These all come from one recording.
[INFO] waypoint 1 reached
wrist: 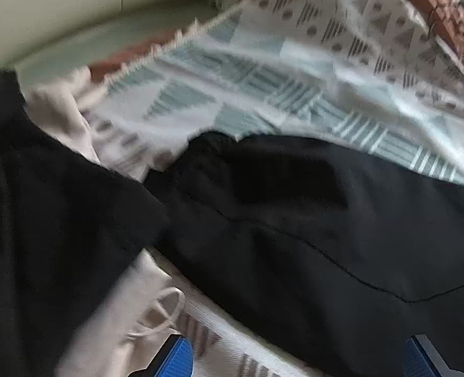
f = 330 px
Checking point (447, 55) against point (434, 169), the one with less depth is point (434, 169).
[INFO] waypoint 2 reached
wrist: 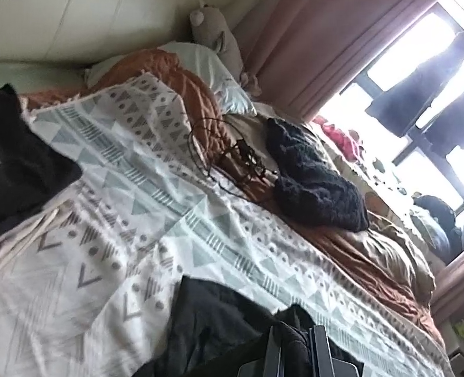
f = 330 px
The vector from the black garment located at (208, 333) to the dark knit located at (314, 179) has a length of 34.1 inches.
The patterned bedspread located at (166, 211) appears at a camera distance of 26.4 inches.
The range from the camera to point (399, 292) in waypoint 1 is 6.2 inches.
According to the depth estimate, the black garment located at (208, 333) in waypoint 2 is 18.0 inches from the camera.
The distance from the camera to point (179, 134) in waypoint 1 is 11.0 inches.
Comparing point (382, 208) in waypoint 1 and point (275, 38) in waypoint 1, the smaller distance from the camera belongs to point (382, 208) in waypoint 1.
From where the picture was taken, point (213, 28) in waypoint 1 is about 16.7 inches away.
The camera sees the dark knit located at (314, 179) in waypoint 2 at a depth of 47.5 inches.
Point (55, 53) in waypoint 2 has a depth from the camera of 29.7 inches.
